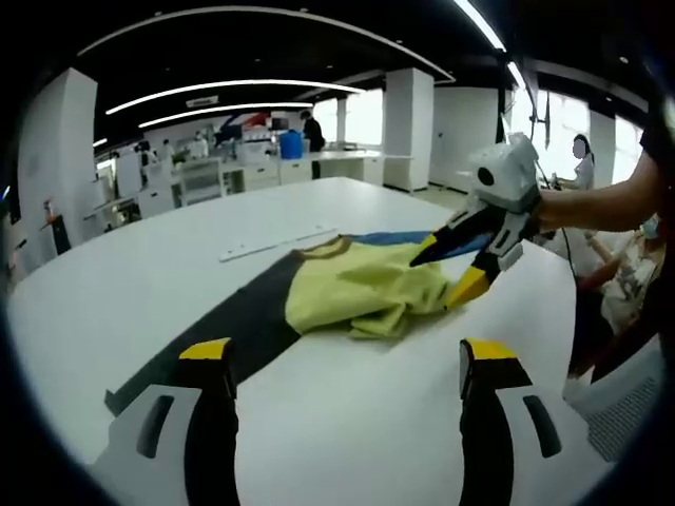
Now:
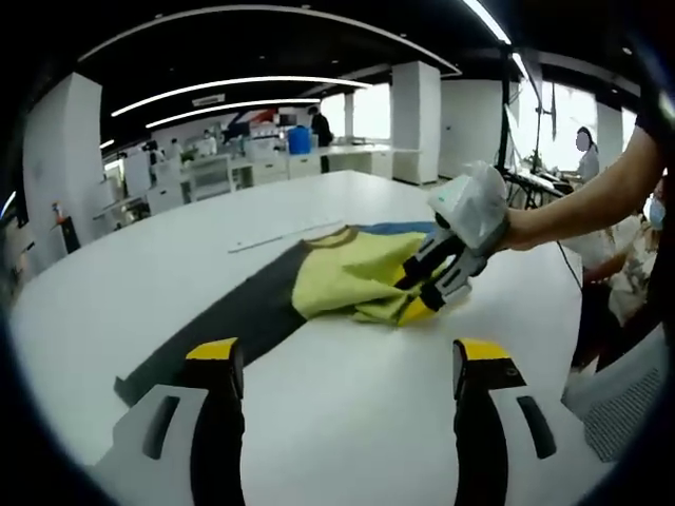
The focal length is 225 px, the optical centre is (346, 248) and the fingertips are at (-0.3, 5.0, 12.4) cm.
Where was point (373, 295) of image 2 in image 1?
[369, 308]
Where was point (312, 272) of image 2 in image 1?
[306, 284]
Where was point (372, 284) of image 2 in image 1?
[368, 296]
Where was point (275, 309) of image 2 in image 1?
[268, 323]
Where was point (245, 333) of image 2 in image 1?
[237, 346]
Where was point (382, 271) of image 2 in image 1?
[378, 283]
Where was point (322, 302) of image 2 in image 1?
[316, 315]
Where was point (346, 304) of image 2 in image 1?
[342, 318]
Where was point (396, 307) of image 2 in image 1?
[393, 320]
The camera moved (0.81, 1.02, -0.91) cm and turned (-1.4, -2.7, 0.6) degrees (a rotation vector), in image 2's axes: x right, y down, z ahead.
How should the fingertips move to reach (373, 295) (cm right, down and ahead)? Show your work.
In image 1: (369, 308)
Lens distortion: small
Without the rotation = (369, 308) rotated by (1.4, 2.7, -0.6) degrees = (380, 302)
Shift in x = 380 - 373 = 7 px, too small to triangulate
Estimated depth: about 27.6 cm
Right of the camera: about 3.4 cm
Down from the camera: about 6.0 cm
Offset = (right, down, depth) - fingertips = (3.4, 6.0, 27.6) - (-0.3, 5.0, 12.4) = (3.7, 1.0, 15.2) cm
Between the fingers? no
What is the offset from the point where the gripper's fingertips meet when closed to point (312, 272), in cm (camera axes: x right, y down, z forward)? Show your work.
In image 1: (306, 284)
Lens distortion: small
Without the rotation = (306, 284) rotated by (1.4, 2.7, -0.6) degrees = (317, 279)
Shift in y = 279 - 272 = 7 px, too small to triangulate
Estimated depth: about 36.4 cm
Right of the camera: about -5.6 cm
Down from the camera: about 4.0 cm
Offset = (right, down, depth) - fingertips = (-5.6, 4.0, 36.4) - (-0.3, 5.0, 12.4) = (-5.3, -1.0, 24.0) cm
Between the fingers? no
